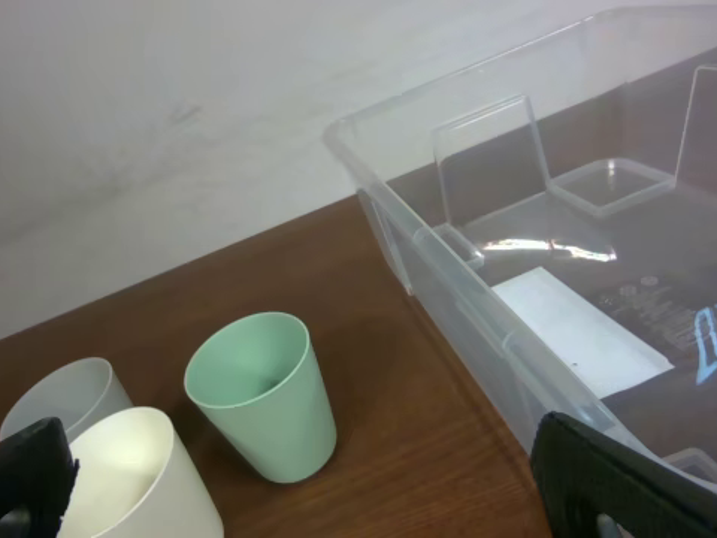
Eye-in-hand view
Which way, left or right, would the white cup near (121, 487) travel in the picture if someone kicked it straight at the green cup near (274, 425)?
Answer:
Right
If your gaze crosses the photo side to side and lands on the white cup near (121, 487) later than the green cup near (274, 425), which edge is it heading toward, right or left?
Answer:
Left
